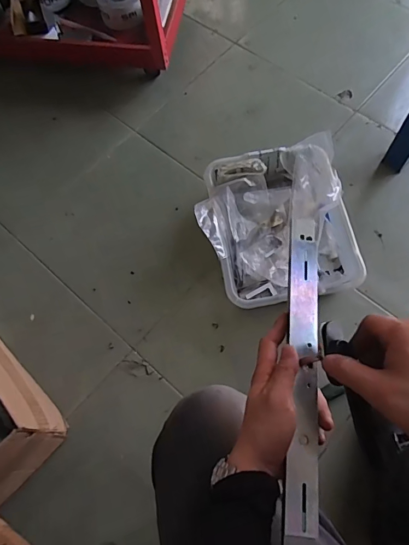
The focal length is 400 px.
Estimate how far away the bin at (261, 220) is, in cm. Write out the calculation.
Endpoints: (246, 153), (285, 301)
Real size: about 33.0 cm
Size in the image = sqrt((285 - 246)^2 + (301 - 153)^2) = 153 px
Depth = focal length * real size / size in the image = 400 * 33.0 / 153 = 86.3 cm
